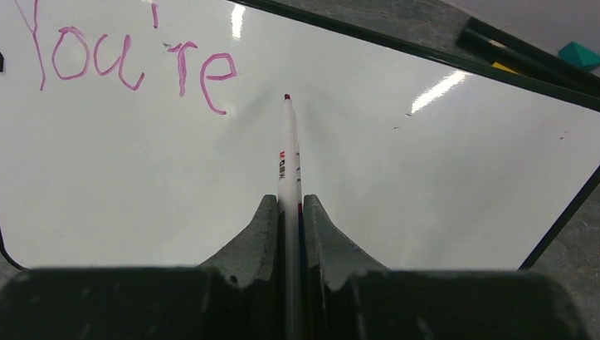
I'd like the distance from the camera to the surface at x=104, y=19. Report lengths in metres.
0.211 metres
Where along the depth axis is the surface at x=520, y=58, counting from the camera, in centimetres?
44.4 centimetres
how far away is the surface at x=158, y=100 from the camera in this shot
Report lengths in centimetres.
23.1 centimetres
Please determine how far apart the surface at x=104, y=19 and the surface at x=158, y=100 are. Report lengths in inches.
2.2 inches
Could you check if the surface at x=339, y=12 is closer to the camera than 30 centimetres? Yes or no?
No
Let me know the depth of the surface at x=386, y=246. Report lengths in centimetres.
25.4 centimetres
